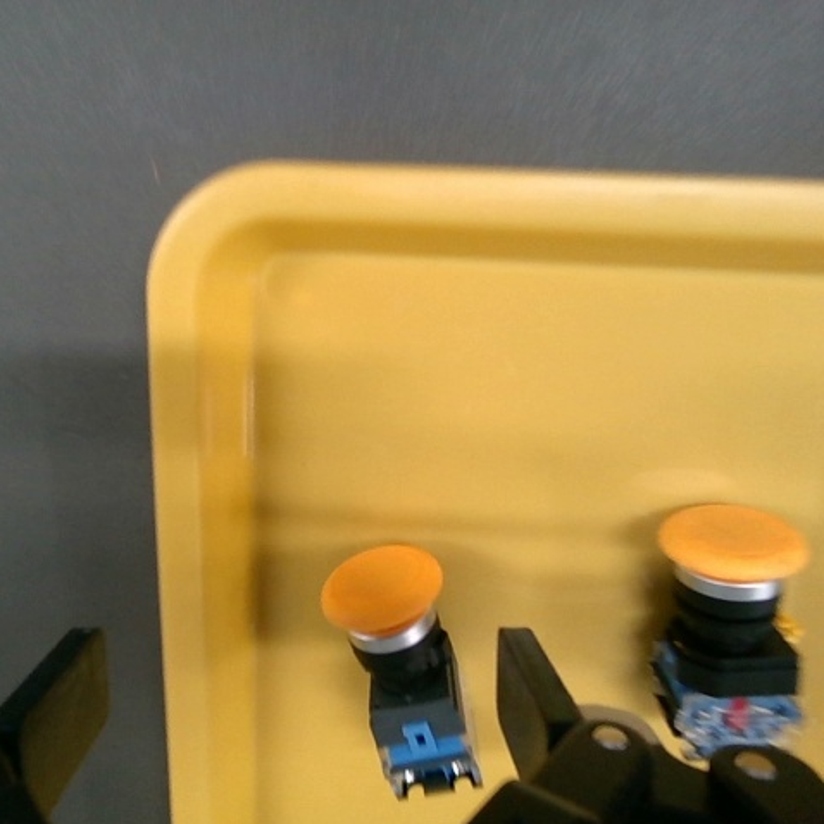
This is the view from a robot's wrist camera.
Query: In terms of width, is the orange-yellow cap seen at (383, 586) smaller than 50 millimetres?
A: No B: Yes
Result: B: Yes
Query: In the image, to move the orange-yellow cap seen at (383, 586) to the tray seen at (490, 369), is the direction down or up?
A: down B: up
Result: B: up
